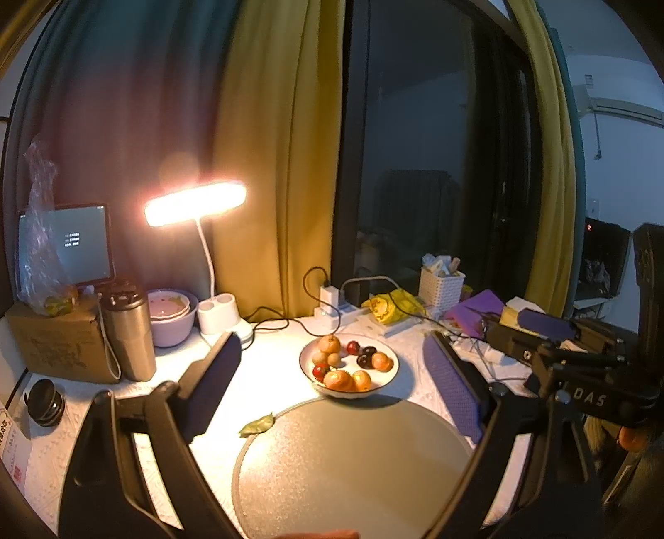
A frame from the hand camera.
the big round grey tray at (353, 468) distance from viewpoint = 24.0 cm.
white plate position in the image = (306, 370)
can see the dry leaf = Yes.
